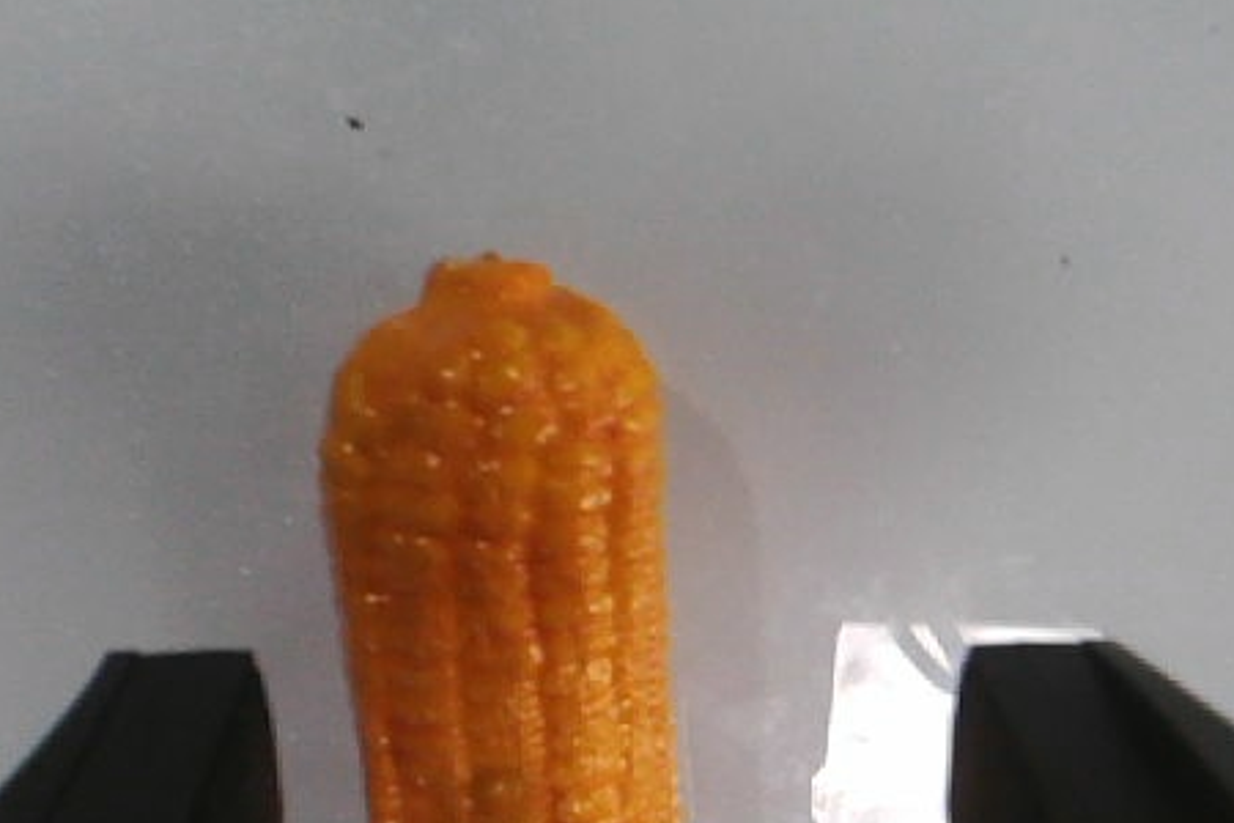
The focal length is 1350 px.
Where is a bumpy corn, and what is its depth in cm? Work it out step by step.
Pixel: (494, 423)
Endpoints: (352, 677), (667, 660)
Apparent size = sqrt((667 - 352)**2 + (677 - 660)**2) = 315 px
True size ~ 3.9 cm
Distance = focal length * true size / apparent size = 1350 * 3.9 / 315 = 16.7 cm
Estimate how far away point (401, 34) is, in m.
0.205
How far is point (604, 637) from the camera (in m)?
0.163
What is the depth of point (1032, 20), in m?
0.197
